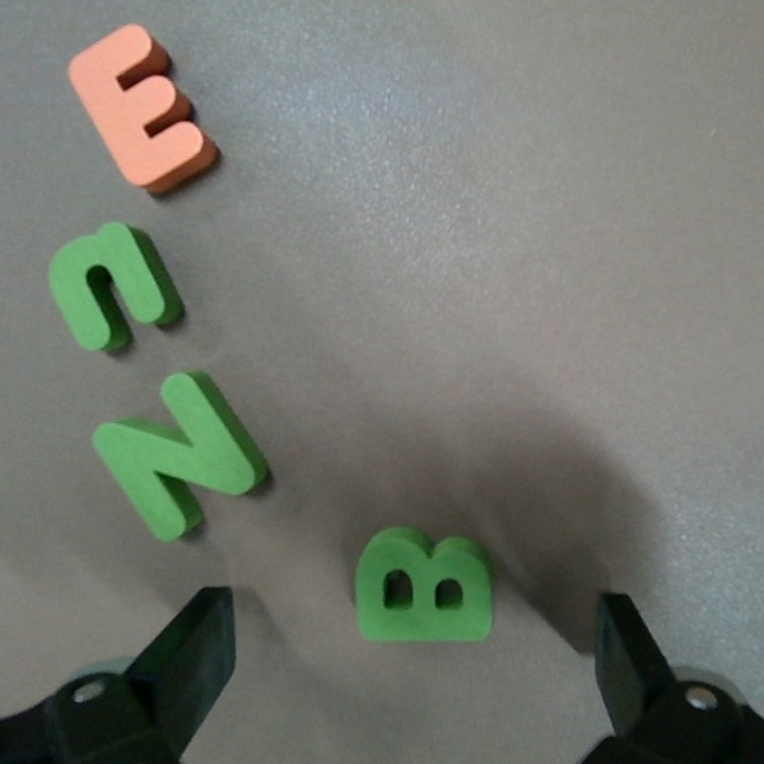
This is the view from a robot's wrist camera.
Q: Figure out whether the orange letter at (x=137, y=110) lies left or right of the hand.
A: left
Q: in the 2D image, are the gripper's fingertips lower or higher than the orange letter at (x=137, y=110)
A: lower
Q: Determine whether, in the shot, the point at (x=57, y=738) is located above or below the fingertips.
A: below
